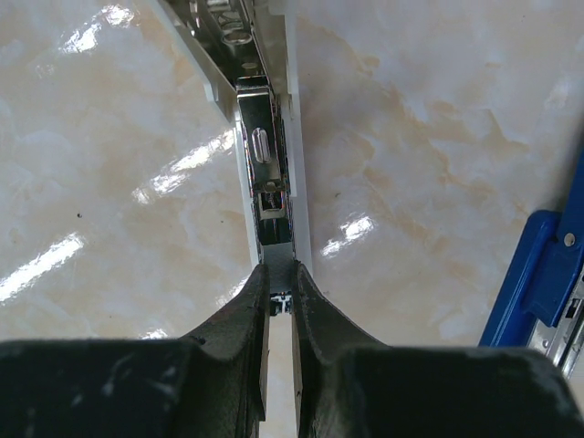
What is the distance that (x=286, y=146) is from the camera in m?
0.14

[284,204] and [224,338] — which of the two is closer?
[224,338]

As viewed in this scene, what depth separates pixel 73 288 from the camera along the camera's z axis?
193 millimetres

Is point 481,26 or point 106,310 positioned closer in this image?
point 481,26

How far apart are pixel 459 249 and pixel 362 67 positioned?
101mm

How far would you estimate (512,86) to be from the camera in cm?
15.5

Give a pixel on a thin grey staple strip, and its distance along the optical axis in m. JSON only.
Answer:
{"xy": [278, 260], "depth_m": 0.146}

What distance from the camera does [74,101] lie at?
161 mm

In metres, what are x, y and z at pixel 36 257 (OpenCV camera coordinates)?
(-0.136, 0.019, 0.187)

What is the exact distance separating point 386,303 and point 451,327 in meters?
0.04

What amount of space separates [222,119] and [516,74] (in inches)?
5.16

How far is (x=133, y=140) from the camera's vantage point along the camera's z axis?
166 millimetres

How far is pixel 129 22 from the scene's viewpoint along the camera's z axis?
5.90 inches

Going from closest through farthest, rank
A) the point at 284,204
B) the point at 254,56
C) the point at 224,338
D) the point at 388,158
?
the point at 224,338
the point at 254,56
the point at 284,204
the point at 388,158

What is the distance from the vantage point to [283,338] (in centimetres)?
20.1

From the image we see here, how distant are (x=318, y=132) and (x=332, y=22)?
4.6 centimetres

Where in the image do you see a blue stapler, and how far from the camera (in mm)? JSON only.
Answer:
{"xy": [538, 274], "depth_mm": 171}

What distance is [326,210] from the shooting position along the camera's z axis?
175 mm

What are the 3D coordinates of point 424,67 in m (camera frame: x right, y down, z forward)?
(0.057, -0.067, 0.153)

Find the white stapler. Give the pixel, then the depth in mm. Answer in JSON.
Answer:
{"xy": [265, 173], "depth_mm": 134}
